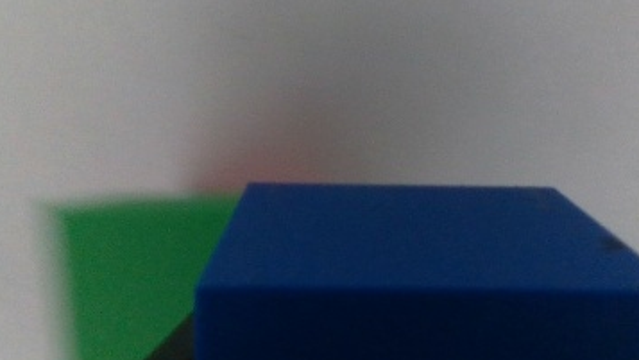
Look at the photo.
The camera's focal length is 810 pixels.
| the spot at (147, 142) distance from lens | 255 millimetres. |
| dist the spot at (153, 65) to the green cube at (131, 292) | 116 millimetres. |
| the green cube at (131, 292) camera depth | 157 millimetres. |
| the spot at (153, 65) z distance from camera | 256 millimetres. |
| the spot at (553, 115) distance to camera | 257 millimetres. |
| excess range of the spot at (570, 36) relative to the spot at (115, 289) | 101 millimetres. |
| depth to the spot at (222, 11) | 257 millimetres. |
